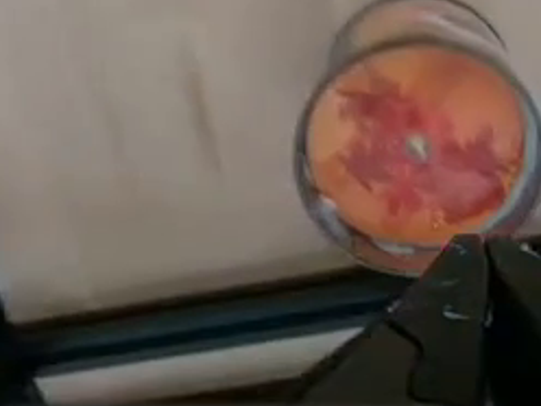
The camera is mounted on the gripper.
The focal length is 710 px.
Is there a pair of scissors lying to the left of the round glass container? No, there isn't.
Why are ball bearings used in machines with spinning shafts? They reduce friction so the shaft can turn smoothly.
i need the depth for the orange candle jar at column 417, row 160
Measure in inches. 8.5
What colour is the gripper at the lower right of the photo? The gripper is black.
How far is the point at column 371, row 287 from where the picture was taken? Measure in inches. 12.9
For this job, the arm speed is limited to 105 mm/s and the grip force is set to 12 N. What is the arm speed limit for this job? The arm speed limit is 105 mm/s.
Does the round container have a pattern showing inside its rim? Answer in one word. Yes
